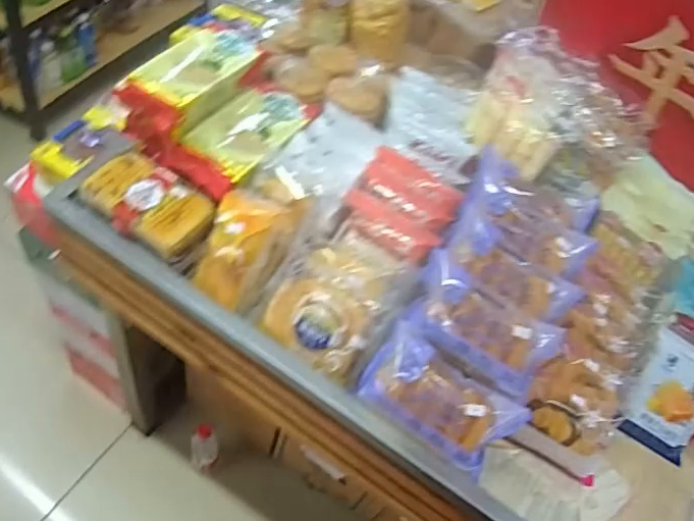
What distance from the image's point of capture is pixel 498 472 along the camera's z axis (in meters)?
0.787

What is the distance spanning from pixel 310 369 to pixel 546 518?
0.370 meters

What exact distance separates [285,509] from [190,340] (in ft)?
2.362

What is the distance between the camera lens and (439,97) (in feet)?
3.236

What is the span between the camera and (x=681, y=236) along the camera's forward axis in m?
0.931

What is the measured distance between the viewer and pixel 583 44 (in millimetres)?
996

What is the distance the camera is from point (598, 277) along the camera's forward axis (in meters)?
0.909

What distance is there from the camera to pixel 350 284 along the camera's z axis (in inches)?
30.36

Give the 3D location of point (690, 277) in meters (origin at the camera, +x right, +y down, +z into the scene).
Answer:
(0.562, 0.006, 0.911)

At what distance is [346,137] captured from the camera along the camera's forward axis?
920 mm

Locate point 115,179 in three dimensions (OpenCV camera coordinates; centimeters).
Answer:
(-31.8, -11.9, 82.9)

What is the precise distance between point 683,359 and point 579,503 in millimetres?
257

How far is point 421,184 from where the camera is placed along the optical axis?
0.881 meters

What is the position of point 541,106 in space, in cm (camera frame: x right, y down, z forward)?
(30.1, -23.7, 90.6)

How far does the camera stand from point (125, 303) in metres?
0.912
